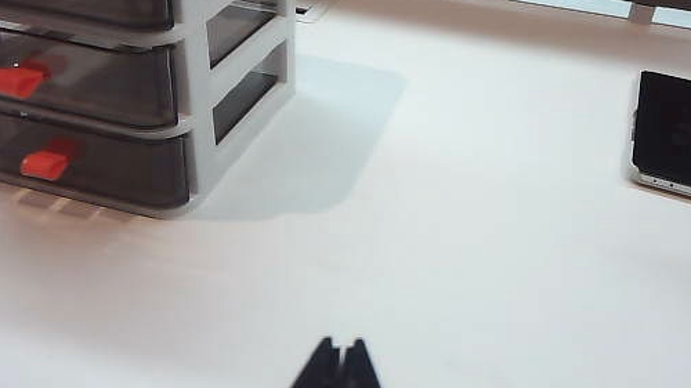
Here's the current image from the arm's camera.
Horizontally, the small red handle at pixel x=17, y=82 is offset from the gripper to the left.
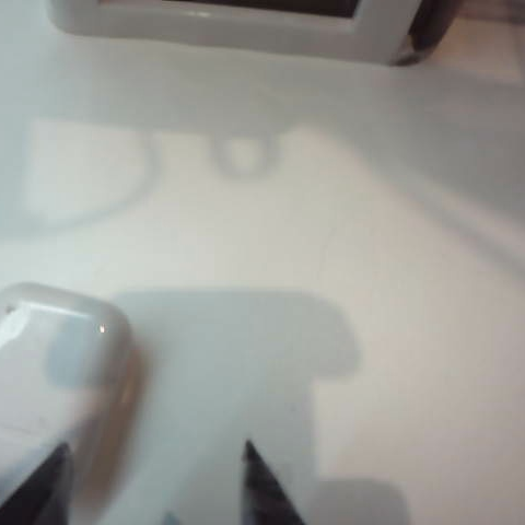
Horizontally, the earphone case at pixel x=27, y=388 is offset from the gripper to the left.
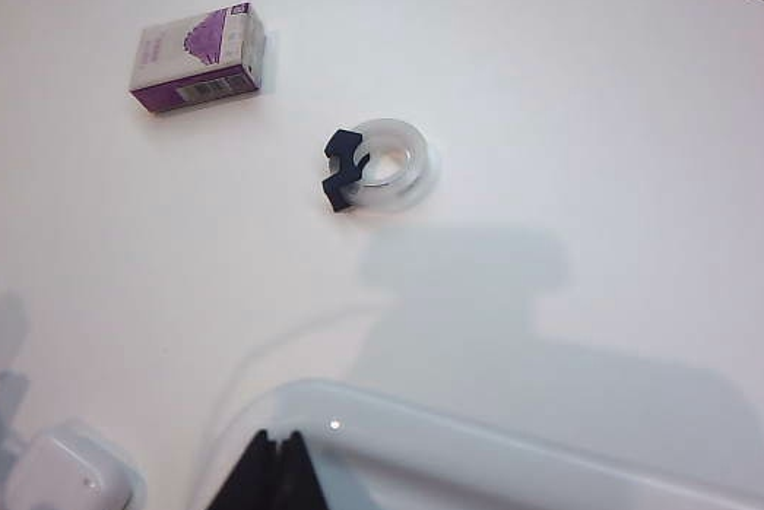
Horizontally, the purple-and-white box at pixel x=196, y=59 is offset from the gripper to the left.
